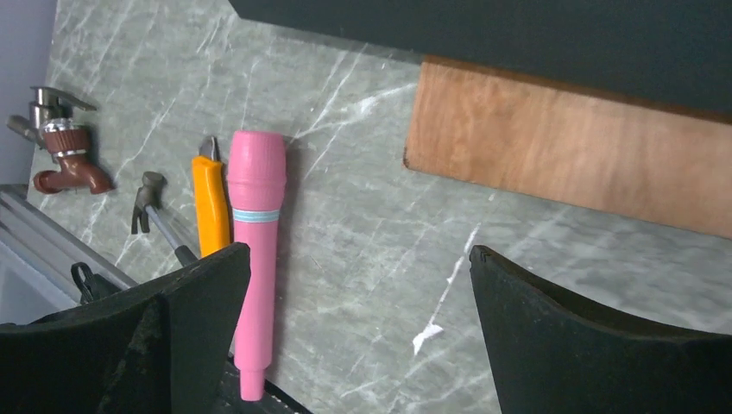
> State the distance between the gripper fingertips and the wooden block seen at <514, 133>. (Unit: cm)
The straight-line distance between the gripper tips and the wooden block seen at <514, 133> is 14.4 cm.
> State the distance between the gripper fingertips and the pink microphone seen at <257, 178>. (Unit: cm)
The straight-line distance between the gripper tips and the pink microphone seen at <257, 178> is 16.2 cm.
